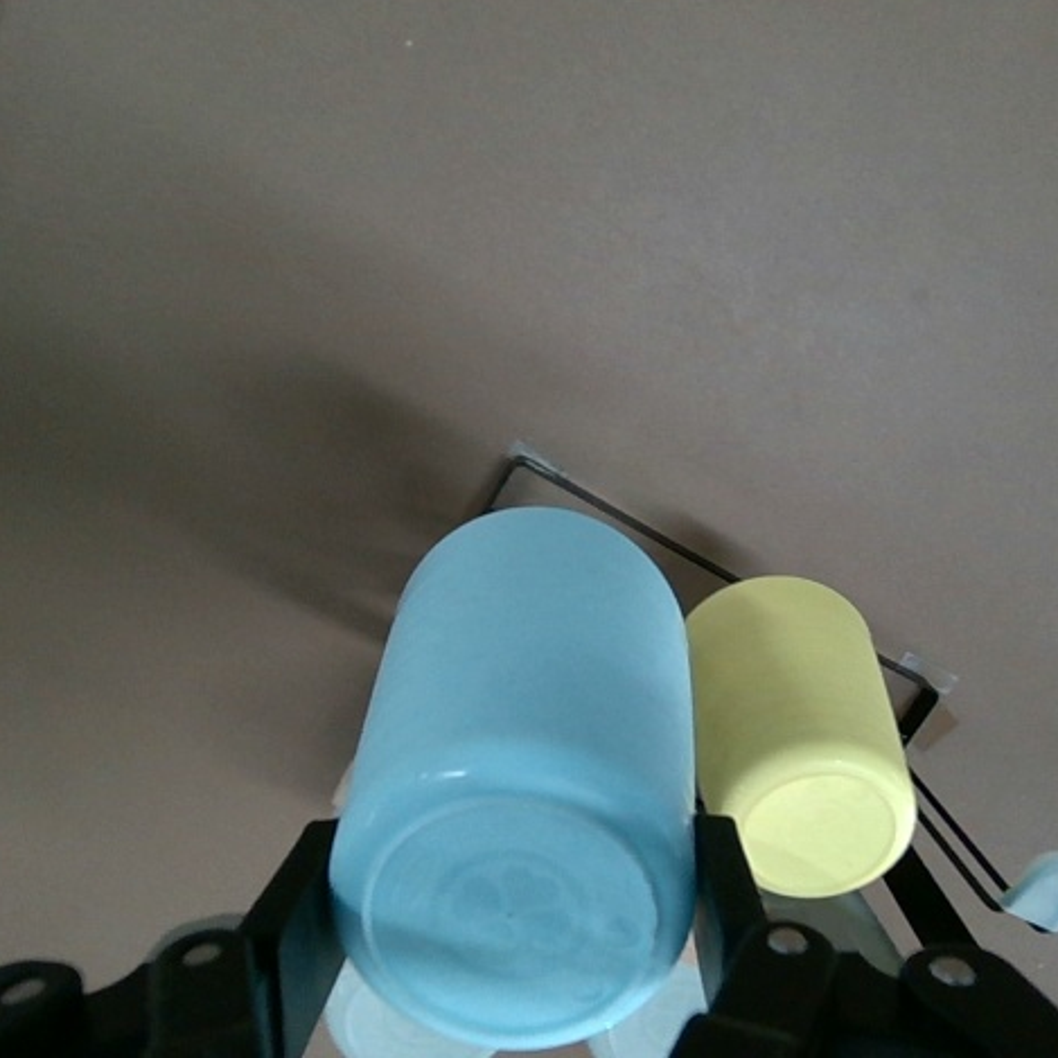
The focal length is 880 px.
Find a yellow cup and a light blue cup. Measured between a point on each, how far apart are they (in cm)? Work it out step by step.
Yellow cup: pixel (808, 734), depth ≈ 25.4 cm
Light blue cup: pixel (526, 810), depth ≈ 12.5 cm
Offset across the image ≈ 7.7 cm
Depth offset = 25.4 − 12.5 = 12.9 cm
Straight-line distance = √(offset across the image² + depth offset²) = √(7.7² + 12.9²) = 15.0 cm
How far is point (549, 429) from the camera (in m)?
0.371
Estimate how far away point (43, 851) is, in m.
0.410
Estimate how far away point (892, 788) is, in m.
0.251
